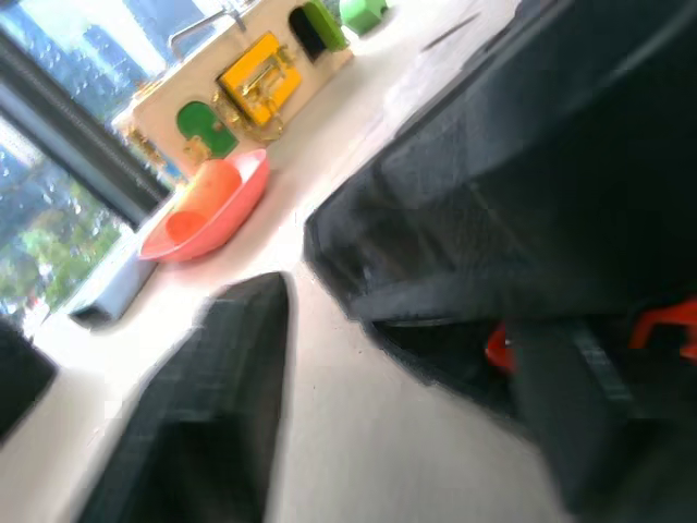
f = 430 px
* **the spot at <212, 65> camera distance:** 46.1 centimeters.
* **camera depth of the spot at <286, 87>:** 50.0 centimeters.
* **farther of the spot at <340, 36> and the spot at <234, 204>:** The spot at <340, 36>.
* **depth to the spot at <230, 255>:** 33.8 centimeters.
